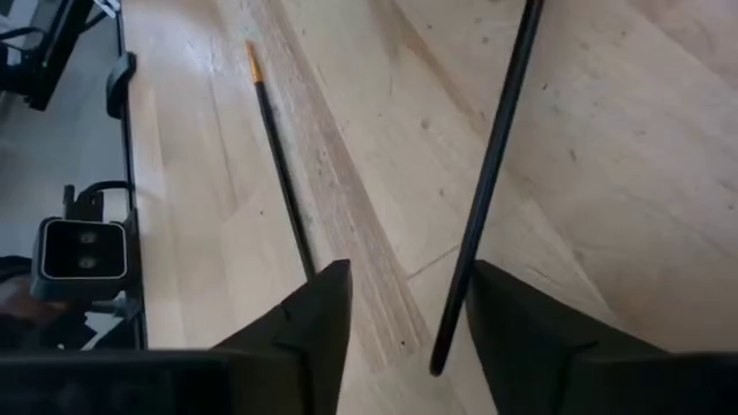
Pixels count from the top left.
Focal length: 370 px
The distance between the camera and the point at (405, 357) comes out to 107 millimetres.
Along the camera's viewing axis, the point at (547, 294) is 86 millimetres out.
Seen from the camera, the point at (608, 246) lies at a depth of 80 millimetres.
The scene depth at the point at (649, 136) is 78 millimetres.
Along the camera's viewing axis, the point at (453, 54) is 108 millimetres out.
